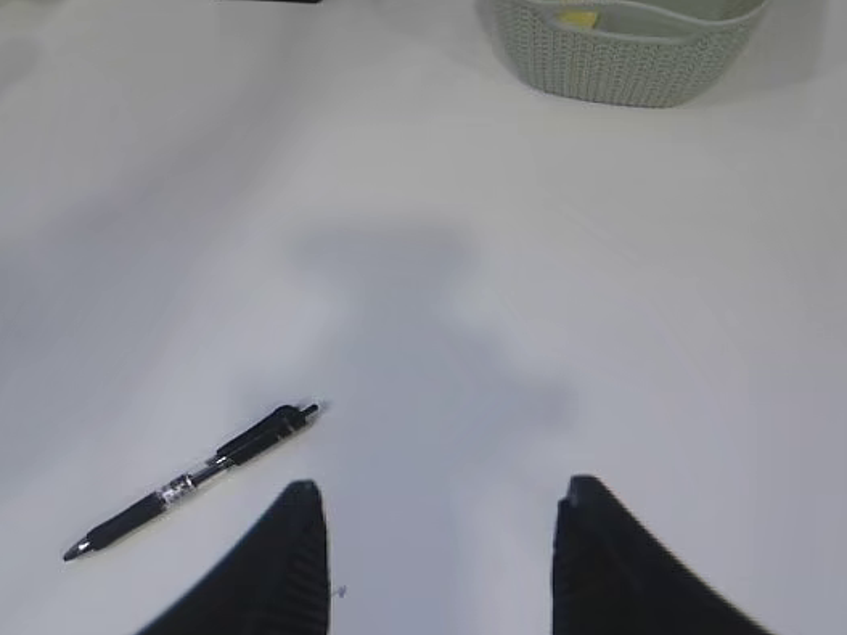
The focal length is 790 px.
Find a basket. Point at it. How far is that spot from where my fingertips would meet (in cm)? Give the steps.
Where the fingertips would meet: pixel (436, 502), depth ≈ 12.1 cm
Basket: pixel (662, 37), depth ≈ 39.9 cm
Ahead = object depth − fingertip depth = 39.9 − 12.1 = 27.8 cm
Right of the fingertips ≈ 11.1 cm
Down from the fingertips ≈ -17.6 cm
Straight-line distance = √(ahead² + right² + down²) = √(27.8² + 11.1² + (-17.6)²) = 34.7 cm
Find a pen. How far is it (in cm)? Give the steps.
Location: (288, 418)
Edge pixels: (72, 560), (311, 404)
Span in pixels = √((311 − 72)² + (560 − 404)²) = 285 px
Real span ≈ 14.6 cm
Distance from the camera = focal length × real span ÷ span in pixels = 790 × 14.6 ÷ 285 = 40.5 cm
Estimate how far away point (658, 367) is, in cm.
42.6
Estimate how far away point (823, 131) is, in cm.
46.4
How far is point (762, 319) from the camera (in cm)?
43.0
